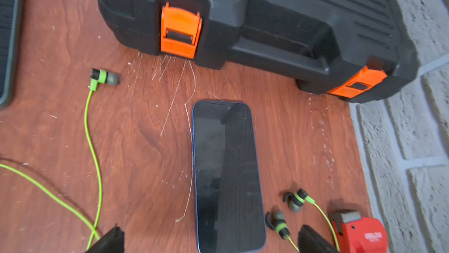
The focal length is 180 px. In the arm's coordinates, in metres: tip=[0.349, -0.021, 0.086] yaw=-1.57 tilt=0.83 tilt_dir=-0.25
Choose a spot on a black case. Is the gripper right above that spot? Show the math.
Black case: at (267, 31)
Where the gripper would land: (191, 222)
Error right in the picture ≈ 0.070 m
Error up in the picture ≈ 0.184 m
Picture right, in the arm's axes = (cos(yaw), sin(yaw)) = (cos(-1.57), sin(-1.57)) = (0.001, -1.000)
Picture up, in the arm's axes = (-sin(yaw), cos(yaw)) = (1.000, 0.001)
Move = error right · picture right + error up · picture up = 0.070 · (0.001, -1.000) + 0.184 · (1.000, 0.001) = (0.184, -0.070) m
Goal = tip + move = (0.349, -0.021) + (0.184, -0.070) = (0.533, -0.091) m
Length of the move = √(0.184² + (-0.070)²) = 0.197 m
Lined up (within 0.02 m)? 0.197 ≥ 0.02, so no
